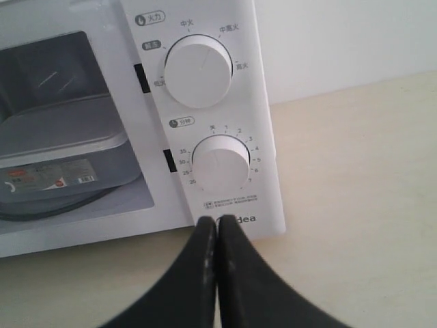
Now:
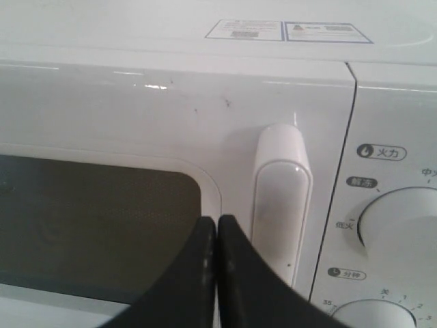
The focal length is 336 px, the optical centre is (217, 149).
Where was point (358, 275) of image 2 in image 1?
[189, 120]
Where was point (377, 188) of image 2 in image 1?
[163, 47]
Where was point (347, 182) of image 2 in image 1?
[143, 48]
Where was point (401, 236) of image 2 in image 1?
[179, 69]
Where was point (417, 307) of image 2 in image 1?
[239, 132]
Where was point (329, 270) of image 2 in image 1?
[170, 123]
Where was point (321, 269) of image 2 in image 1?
[165, 124]
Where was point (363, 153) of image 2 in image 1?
[140, 22]
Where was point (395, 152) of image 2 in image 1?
[158, 15]
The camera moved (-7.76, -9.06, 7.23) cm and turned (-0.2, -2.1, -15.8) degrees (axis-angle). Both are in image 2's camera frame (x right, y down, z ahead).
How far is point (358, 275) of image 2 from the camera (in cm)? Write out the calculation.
Same point in image 1: (189, 120)
Lens distortion: small
Without the rotation = (189, 120) rotated by (0.2, 2.1, 15.8) degrees = (210, 114)
Parallax in y = 114 - 275 = -161 px
Pixels from centre = 114 - 149 = -35 px
Depth = (focal length * move down - pixels from centre * move ahead) / parallax = (336 * (-9.06) - (-35) * 7.23) / (-161) = (-3044.16 - (-253.05)) / (-161) = -2791.11 / (-161) = 17.3 cm
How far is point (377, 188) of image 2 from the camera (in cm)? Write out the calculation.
Same point in image 1: (163, 47)
Lens distortion: small
Without the rotation = (163, 47) rotated by (0.2, 2.1, 15.8) degrees = (205, 37)
Parallax in x = 205 - 377 = -172 px
Pixels from centre = 205 - 217 = -12 px
Depth = (focal length * move right - pixels from centre * move ahead) / parallax = (336 * (-7.76) - (-12) * 7.23) / (-172) = (-2607.36 - (-86.76)) / (-172) = -2520.6 / (-172) = 14.7 cm
